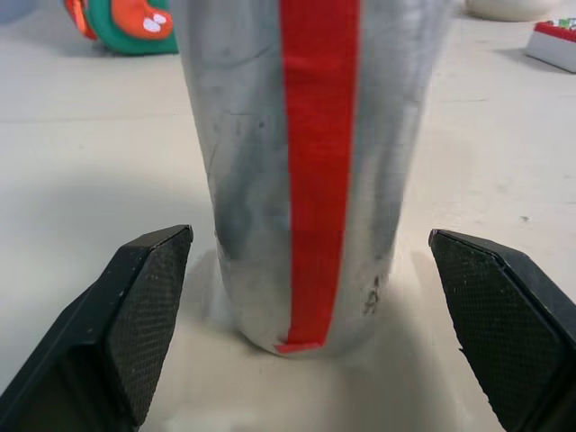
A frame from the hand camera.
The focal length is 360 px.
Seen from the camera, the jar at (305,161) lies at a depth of 58 mm.
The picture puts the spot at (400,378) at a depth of 84 mm.
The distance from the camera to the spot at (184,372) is 85 mm.
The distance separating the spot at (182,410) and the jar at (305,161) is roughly 61 mm.
